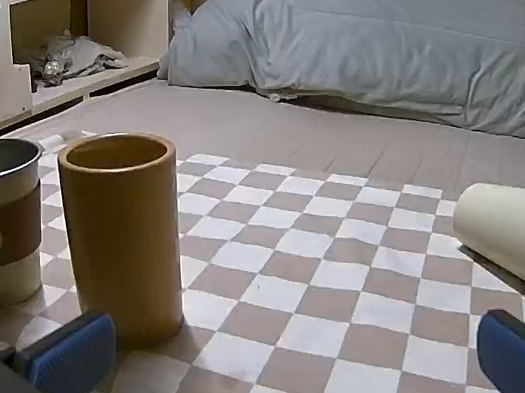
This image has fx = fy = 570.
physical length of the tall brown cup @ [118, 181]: 136 millimetres
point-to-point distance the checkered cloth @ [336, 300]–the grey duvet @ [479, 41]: 873 millimetres
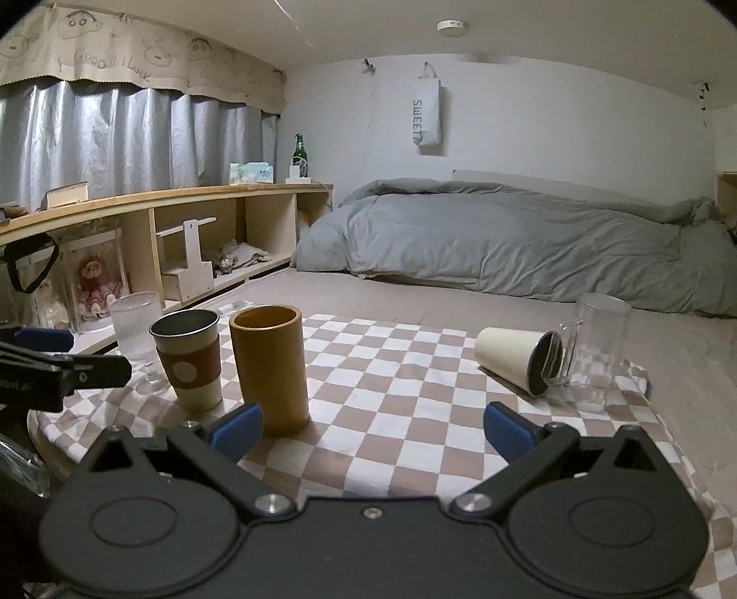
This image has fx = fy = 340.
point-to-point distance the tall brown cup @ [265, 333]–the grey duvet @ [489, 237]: 984 millimetres
